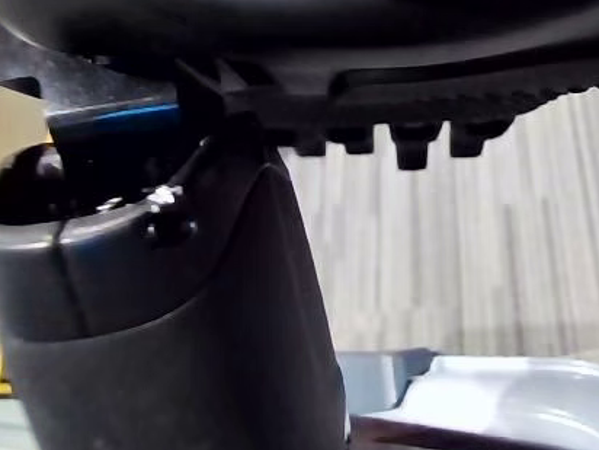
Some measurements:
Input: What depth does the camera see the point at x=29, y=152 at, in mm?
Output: 67 mm
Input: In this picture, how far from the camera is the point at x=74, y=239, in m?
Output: 0.054 m
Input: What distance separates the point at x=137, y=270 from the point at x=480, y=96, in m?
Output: 0.056 m
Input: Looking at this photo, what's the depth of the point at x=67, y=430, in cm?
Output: 6.4 cm
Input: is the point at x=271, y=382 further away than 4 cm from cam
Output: Yes
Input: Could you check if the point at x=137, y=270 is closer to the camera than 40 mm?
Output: No
